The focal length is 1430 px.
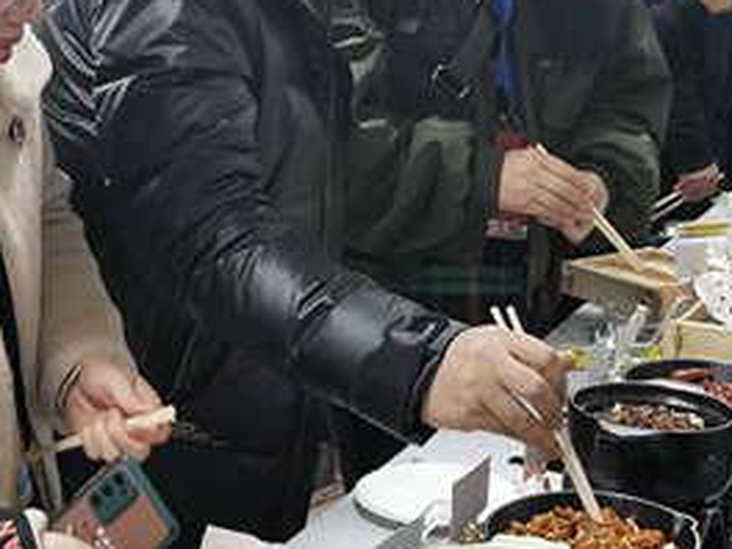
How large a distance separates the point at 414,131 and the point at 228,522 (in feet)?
1.77

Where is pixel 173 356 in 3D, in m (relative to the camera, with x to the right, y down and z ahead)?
(-0.21, 0.09, 1.54)

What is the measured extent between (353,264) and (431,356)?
0.70 metres

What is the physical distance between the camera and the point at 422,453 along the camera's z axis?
157cm

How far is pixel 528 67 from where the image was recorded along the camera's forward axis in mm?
2057

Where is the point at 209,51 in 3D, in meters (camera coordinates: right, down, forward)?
(-0.15, -0.21, 1.35)

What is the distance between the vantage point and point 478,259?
1.98 metres

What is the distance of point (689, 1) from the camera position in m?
3.11

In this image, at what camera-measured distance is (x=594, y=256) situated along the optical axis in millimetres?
2238

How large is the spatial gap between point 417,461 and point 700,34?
6.32 feet

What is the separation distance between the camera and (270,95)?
1.44 m

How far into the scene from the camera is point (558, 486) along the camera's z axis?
4.60ft

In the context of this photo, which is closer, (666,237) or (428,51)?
(428,51)

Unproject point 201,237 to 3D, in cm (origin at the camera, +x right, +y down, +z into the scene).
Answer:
(-16, -4, 134)

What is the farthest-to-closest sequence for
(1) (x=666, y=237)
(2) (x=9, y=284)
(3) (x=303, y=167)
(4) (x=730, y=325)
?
(1) (x=666, y=237), (4) (x=730, y=325), (3) (x=303, y=167), (2) (x=9, y=284)

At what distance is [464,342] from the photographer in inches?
49.2

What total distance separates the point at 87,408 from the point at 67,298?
126 millimetres

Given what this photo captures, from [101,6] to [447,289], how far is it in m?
0.78

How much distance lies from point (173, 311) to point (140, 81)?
0.29 metres

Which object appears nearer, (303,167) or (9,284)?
(9,284)

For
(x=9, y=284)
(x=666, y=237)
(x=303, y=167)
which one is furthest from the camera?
(x=666, y=237)

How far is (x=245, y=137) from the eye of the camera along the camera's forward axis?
1.36m

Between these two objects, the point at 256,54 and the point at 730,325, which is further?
the point at 730,325
